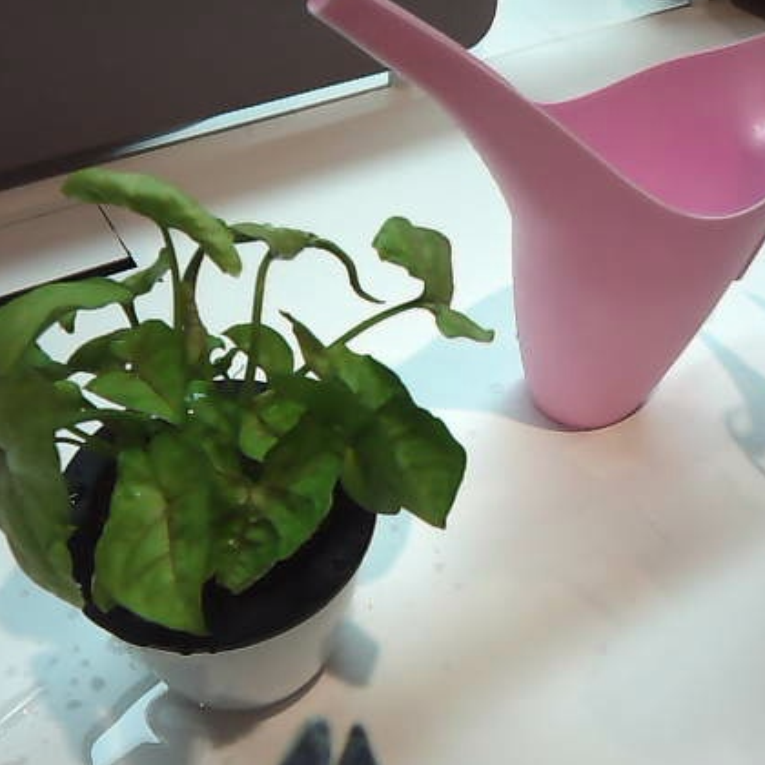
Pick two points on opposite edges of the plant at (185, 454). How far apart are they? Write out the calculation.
Real span ≈ 12.8 cm
Edges: (158, 623), (224, 222)
Span in pixels = √((224 − 158)² + (623 − 222)²) = 406 px
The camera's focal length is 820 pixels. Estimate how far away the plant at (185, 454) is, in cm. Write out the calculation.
Distance from the camera = focal length × real span / span in pixels = 820 × 12.8 / 406 = 25.9 cm
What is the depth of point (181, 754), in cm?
40.6
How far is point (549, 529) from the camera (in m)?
0.500
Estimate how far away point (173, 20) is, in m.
0.645
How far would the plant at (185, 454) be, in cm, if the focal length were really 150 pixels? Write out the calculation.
Distance from the camera = focal length × real span / span in pixels = 150 × 12.8 / 406 = 4.7 cm
